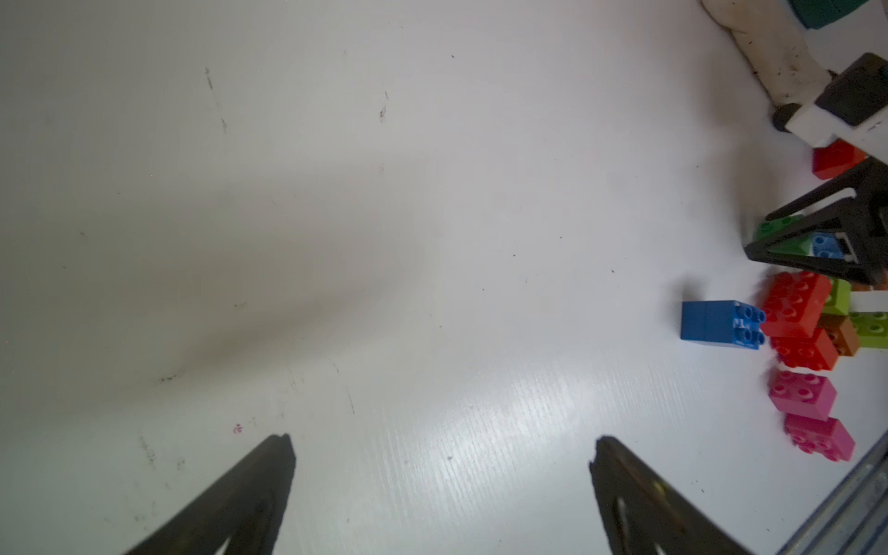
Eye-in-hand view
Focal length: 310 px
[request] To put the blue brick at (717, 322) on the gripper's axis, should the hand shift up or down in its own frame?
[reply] down
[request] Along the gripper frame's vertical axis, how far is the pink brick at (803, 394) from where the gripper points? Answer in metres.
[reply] down: 0.125 m
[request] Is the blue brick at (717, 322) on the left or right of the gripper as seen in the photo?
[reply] right
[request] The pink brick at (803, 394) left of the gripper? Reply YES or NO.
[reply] NO
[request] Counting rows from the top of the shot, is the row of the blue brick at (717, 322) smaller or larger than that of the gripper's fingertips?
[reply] smaller
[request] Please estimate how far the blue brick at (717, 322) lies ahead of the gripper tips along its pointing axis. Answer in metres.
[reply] 0.140 m
